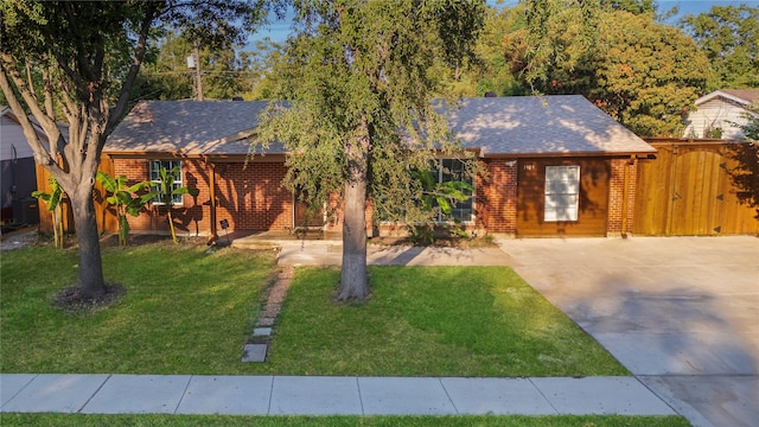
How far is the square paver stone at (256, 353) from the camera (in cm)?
811.7
